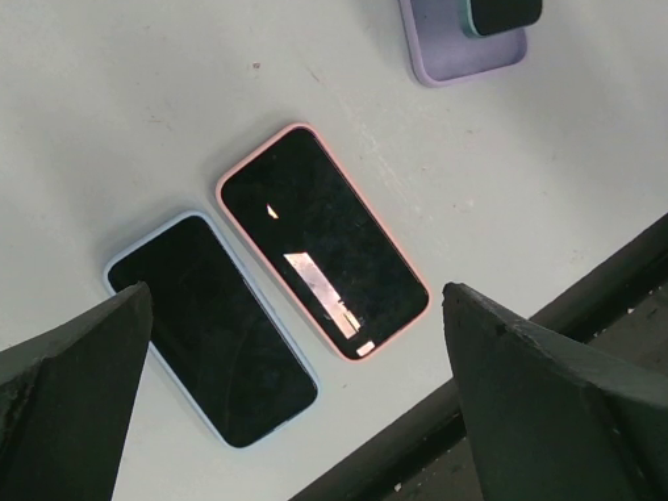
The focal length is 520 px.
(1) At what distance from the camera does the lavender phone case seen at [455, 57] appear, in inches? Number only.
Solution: 13.0
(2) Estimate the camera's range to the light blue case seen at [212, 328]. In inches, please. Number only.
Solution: 12.6
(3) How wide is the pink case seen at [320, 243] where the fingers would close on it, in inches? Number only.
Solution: 2.8
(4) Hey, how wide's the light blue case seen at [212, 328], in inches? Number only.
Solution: 3.0
